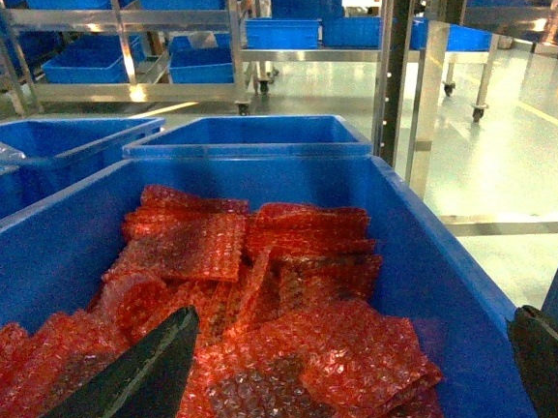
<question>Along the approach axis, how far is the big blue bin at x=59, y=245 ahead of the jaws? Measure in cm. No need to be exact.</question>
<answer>22 cm.</answer>
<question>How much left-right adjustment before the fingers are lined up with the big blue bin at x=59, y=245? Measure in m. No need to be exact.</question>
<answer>Left: 0.25 m.</answer>
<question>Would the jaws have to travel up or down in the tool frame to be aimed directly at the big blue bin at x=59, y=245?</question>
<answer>Down.</answer>
